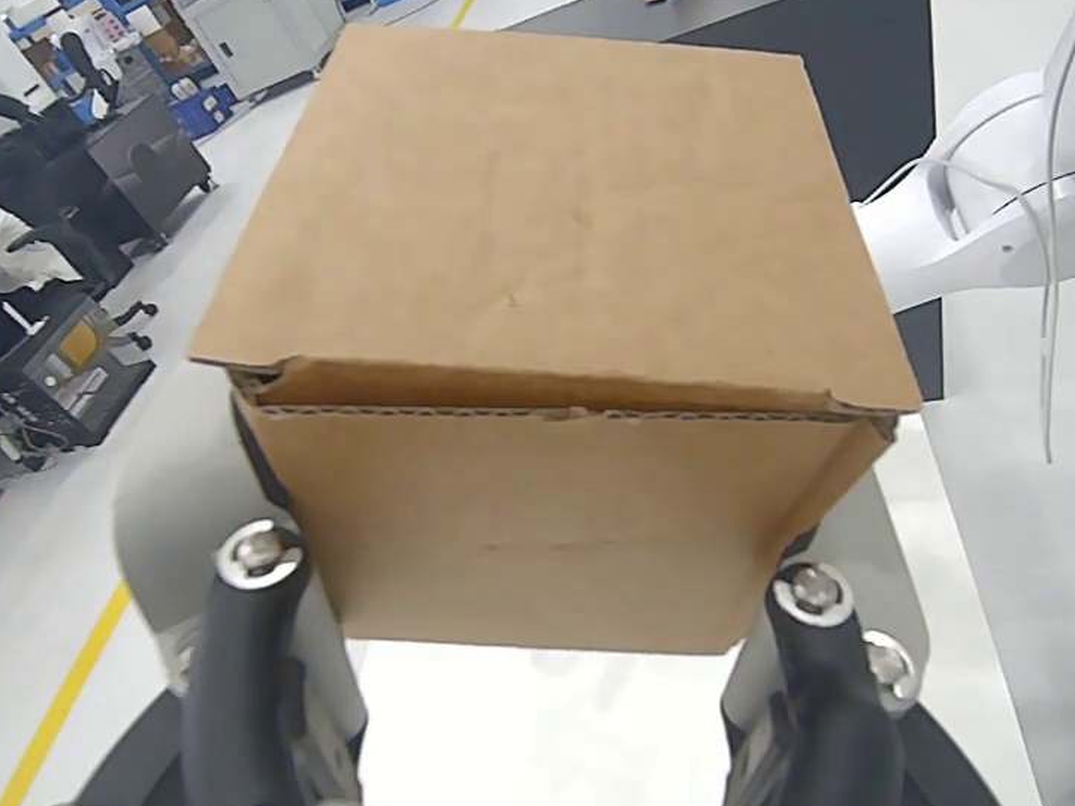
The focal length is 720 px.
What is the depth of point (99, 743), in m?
1.741
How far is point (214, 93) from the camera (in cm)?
590.4
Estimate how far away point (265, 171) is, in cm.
456.4
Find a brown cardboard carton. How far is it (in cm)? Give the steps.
Pixel: (556, 340)
Edge pixels: (202, 322), (905, 361)
Size in pixels = √((905 - 202)² + (361 - 322)²) = 704 px
Physical size ≈ 8.2 cm
Distance from the camera = focal length × physical size / size in pixels = 720 × 8.2 / 704 = 8.4 cm
